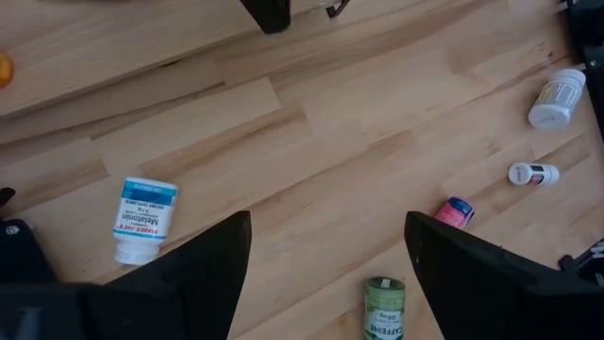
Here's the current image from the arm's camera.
Operator: Tell me the gap between the fingertips and the blue label at (144, 219).
Robot: 25.3 cm
